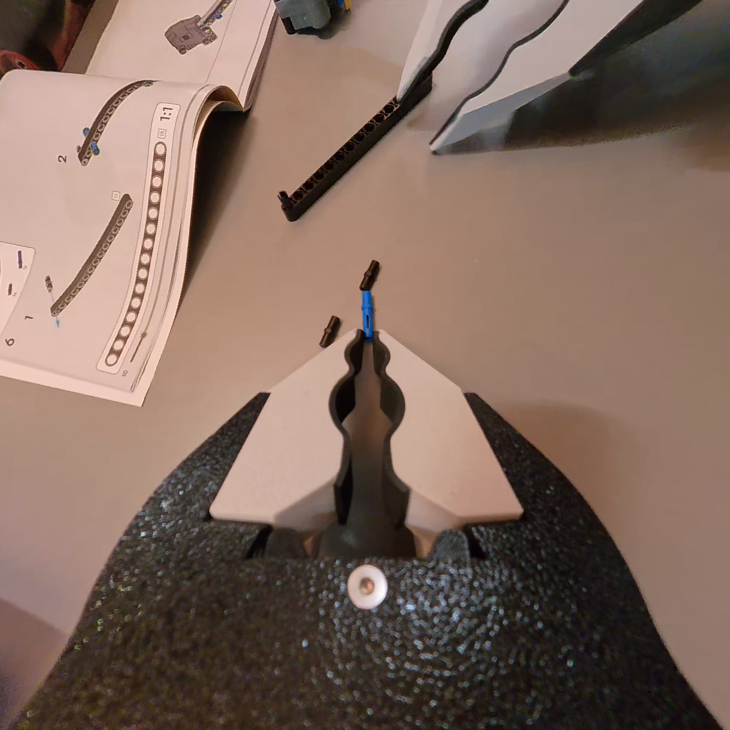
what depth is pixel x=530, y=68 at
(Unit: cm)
13.7 cm
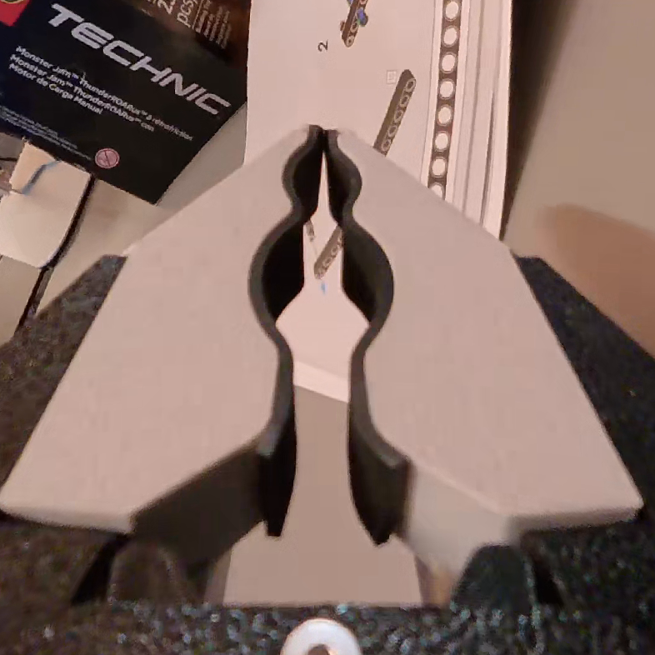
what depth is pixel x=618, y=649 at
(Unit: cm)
5.7 cm
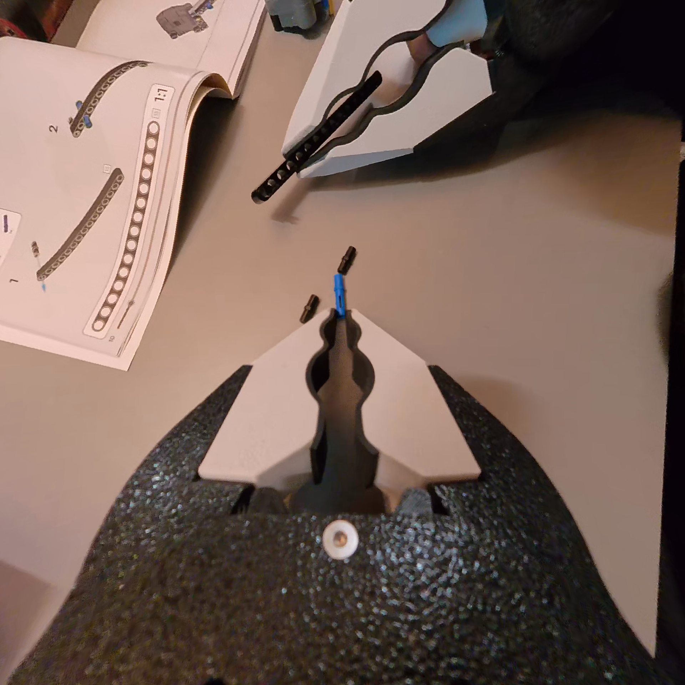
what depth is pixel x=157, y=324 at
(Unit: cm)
15.7 cm
